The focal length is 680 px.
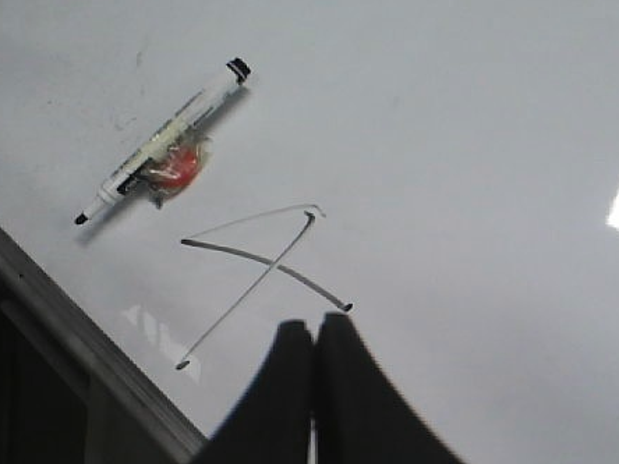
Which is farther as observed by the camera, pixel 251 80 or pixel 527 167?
pixel 251 80

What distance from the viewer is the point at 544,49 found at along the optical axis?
1.197 feet

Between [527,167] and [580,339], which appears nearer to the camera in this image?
[580,339]

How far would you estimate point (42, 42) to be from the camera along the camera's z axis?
517 millimetres

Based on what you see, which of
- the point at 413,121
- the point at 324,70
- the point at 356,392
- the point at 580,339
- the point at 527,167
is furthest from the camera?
the point at 324,70

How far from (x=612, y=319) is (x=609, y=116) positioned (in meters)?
0.103

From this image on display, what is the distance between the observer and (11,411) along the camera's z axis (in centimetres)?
63.5

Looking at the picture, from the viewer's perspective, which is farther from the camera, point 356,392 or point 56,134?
point 56,134

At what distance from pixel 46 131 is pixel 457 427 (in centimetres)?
33.9

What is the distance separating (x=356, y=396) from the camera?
88 millimetres

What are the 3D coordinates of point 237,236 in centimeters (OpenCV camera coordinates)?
(-4.1, 0.2, 39.1)

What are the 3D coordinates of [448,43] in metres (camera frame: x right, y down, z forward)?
(0.081, -0.109, 0.389)

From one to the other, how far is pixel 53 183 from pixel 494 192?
287 mm

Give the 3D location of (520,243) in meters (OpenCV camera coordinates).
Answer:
(0.103, 0.005, 0.332)

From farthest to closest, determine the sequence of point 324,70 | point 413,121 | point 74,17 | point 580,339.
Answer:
point 74,17 → point 324,70 → point 413,121 → point 580,339

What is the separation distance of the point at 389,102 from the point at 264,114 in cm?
8.0

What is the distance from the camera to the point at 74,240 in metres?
0.432

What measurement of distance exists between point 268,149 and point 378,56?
87 mm

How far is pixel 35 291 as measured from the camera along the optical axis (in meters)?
0.419

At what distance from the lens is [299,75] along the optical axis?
16.52 inches

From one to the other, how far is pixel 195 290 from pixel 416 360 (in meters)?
0.131

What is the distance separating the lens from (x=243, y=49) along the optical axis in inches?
17.51

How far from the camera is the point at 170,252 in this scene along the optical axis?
1.321 ft
